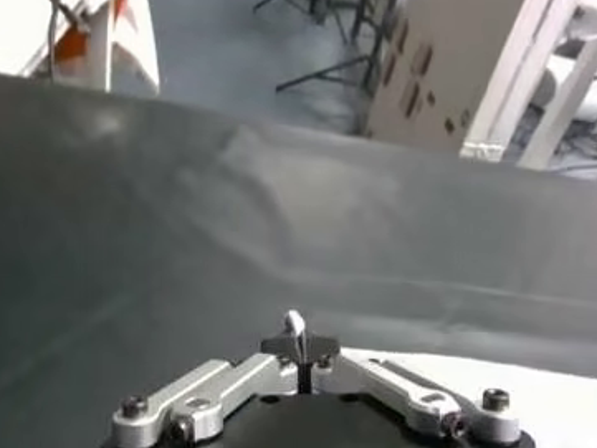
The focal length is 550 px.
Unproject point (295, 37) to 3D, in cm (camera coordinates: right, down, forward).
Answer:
(-2.0, -99.0, 285.8)

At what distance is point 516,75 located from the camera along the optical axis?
46.27 inches

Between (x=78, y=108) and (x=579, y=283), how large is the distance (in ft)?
1.258

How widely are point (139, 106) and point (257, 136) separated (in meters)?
0.096

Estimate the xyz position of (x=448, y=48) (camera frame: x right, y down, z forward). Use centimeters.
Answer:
(38.2, -44.7, 138.8)

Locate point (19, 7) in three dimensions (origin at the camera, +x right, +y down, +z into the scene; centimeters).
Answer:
(-28.1, -21.8, 52.7)

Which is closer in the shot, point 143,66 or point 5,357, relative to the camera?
point 5,357

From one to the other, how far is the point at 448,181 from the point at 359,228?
0.381 feet

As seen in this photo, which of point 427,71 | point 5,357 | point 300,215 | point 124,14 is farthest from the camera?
point 427,71

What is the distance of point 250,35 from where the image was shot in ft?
8.990

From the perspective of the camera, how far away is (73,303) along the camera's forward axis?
27.0 cm

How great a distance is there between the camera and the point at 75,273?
28.5 cm

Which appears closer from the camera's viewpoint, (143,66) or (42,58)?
(42,58)

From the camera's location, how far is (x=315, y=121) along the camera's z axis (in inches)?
85.76

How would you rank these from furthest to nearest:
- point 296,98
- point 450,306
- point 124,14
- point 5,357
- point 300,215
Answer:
point 296,98 → point 124,14 → point 300,215 → point 450,306 → point 5,357

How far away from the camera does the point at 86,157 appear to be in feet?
1.185

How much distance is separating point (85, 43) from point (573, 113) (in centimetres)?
122.1

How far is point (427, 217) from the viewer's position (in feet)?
1.308

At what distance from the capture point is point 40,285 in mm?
273

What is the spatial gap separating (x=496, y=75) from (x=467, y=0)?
0.844ft

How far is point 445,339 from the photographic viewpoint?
31.1 cm

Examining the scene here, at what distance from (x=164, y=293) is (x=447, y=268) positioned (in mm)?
183

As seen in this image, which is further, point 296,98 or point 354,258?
point 296,98
